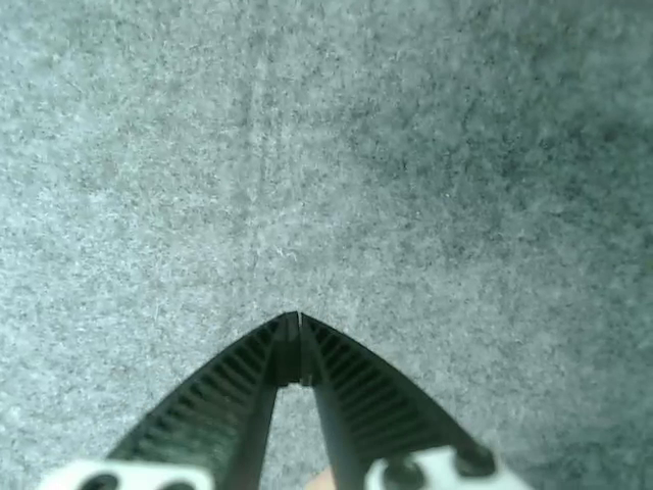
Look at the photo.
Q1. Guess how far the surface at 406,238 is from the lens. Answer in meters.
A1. 0.181 meters

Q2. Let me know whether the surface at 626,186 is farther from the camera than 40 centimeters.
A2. no

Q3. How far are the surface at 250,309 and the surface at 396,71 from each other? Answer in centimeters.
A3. 11.0 centimeters

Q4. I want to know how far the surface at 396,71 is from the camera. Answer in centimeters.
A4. 16.7 centimeters

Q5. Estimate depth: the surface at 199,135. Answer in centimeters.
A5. 17.8 centimeters

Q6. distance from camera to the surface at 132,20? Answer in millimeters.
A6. 171 millimeters

